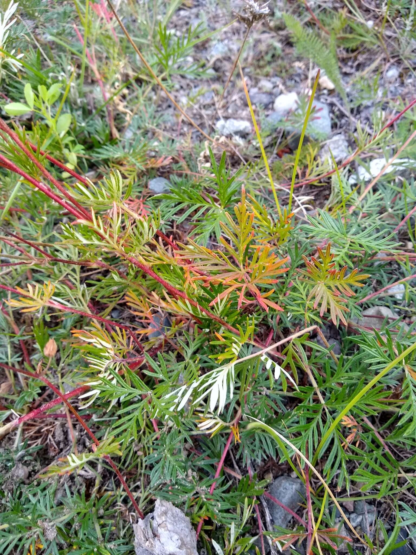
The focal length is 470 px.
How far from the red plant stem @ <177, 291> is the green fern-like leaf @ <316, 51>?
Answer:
Looks like 11 inches.
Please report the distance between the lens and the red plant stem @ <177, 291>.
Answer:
Looks like 12 inches.
